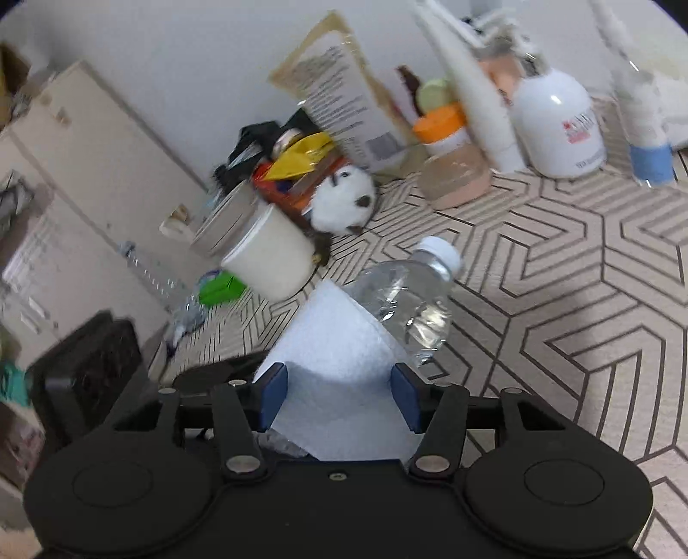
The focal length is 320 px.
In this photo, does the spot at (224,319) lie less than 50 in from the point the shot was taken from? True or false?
True
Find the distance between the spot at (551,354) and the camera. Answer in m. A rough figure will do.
0.14
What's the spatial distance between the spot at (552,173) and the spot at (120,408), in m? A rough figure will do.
0.34
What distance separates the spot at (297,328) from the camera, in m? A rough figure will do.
0.16
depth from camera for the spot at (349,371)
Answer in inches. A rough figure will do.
5
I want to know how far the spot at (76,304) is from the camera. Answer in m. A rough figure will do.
0.77
